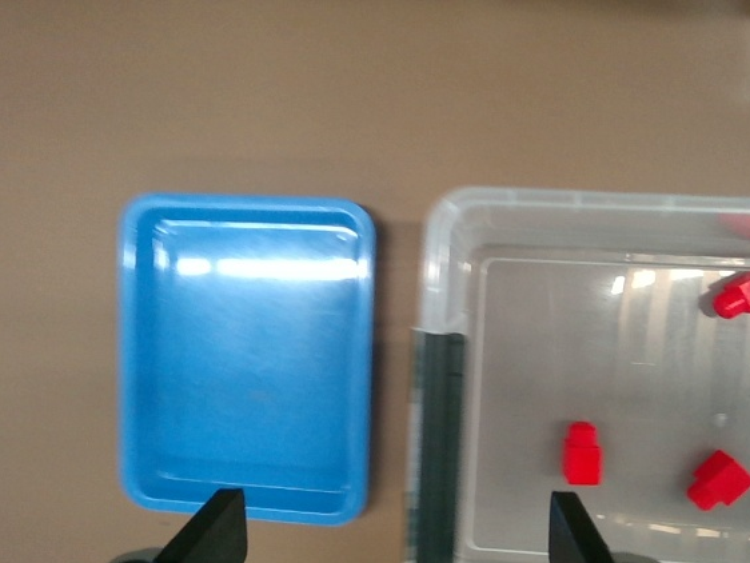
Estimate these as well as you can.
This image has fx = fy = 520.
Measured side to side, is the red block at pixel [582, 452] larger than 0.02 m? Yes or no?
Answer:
yes
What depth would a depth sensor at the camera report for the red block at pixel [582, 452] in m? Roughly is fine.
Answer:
About 0.50 m.
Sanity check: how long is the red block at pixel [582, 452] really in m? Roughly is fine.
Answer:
My estimate is 0.06 m.
